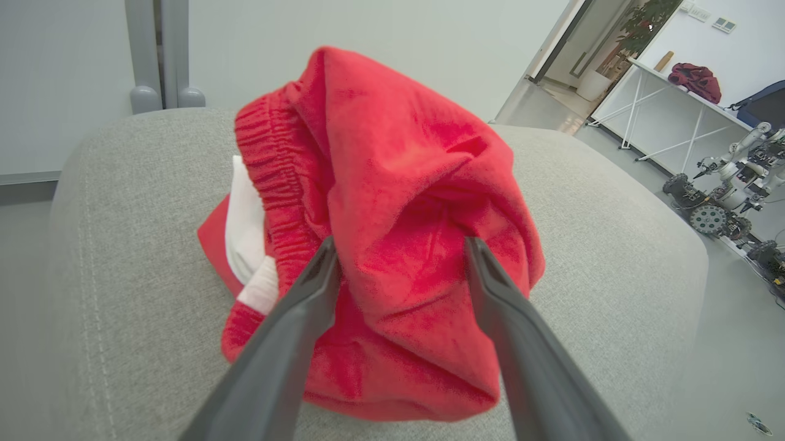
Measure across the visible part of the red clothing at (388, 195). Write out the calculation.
Actual size ≈ 13.9 cm
Opposite edges: (351, 52), (448, 420)
Size in the image = √((448 - 351)² + (420 - 52)²) = 381 px
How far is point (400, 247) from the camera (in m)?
0.10
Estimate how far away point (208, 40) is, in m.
0.48
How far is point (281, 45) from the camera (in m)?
0.54
